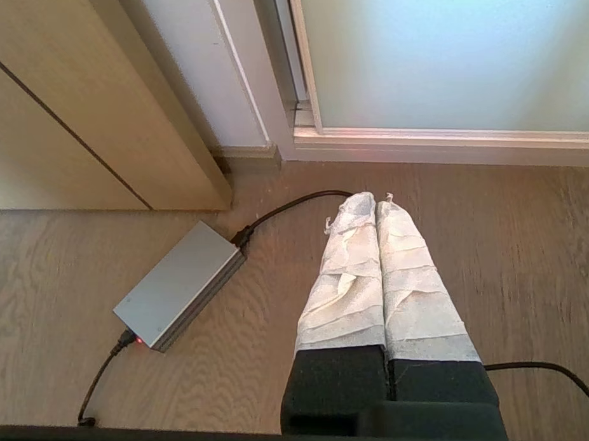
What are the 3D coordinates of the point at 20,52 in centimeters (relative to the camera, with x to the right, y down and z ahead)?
(-30.6, -18.8, 49.3)

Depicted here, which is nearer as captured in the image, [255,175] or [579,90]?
[579,90]

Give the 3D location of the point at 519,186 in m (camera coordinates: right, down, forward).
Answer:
(0.438, -0.067, 0.769)

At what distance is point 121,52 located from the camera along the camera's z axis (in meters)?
0.476

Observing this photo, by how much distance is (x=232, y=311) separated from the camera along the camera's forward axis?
0.756 metres

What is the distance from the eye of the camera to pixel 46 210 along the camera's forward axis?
36.21 inches

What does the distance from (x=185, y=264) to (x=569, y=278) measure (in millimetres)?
675

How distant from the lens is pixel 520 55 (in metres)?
0.580

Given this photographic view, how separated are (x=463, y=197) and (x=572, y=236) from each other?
0.677 ft

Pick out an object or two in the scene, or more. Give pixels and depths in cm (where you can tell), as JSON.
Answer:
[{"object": "grey power brick", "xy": [179, 285], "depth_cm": 72.7}, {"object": "door", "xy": [497, 55], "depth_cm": 58.9}, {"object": "black cable", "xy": [285, 205]}]

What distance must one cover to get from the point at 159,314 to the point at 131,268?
161 millimetres

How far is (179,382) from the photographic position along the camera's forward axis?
721 mm

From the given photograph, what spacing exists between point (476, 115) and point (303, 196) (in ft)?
1.170

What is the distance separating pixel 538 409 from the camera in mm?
610

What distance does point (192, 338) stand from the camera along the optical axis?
0.748 metres

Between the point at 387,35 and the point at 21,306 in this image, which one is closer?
the point at 387,35

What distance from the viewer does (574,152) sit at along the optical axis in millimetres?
738
